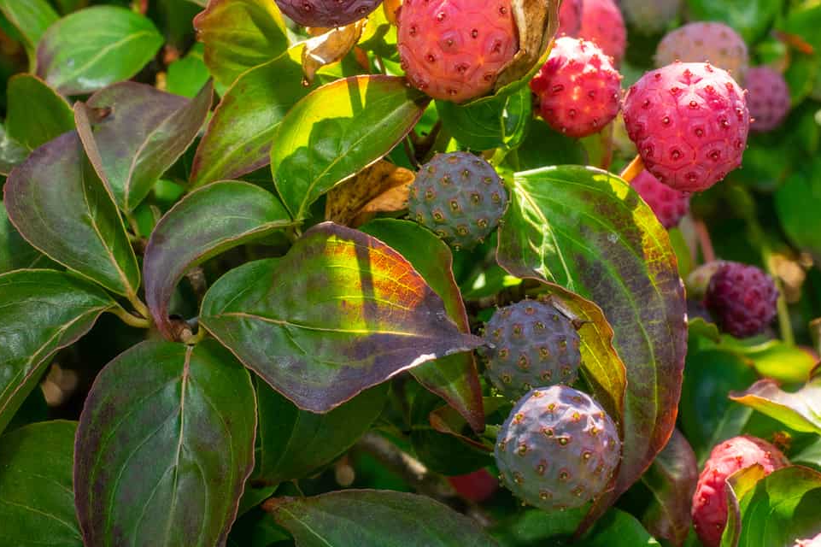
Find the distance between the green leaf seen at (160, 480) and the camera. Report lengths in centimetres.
29.3
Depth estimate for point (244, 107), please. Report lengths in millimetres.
330
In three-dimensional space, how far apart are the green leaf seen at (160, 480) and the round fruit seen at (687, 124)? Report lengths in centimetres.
12.3
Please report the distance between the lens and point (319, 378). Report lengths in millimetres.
289
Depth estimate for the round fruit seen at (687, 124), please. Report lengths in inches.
12.5
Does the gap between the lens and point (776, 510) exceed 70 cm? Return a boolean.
False
